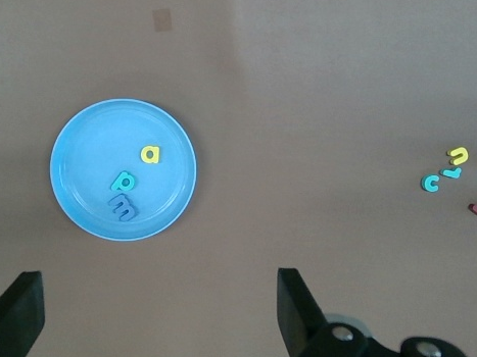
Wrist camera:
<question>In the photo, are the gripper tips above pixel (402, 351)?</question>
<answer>yes</answer>
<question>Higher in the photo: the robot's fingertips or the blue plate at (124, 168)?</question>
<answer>the blue plate at (124, 168)</answer>
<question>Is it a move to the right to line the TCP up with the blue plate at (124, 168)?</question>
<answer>no</answer>
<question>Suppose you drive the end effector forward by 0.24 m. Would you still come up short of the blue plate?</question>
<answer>yes</answer>
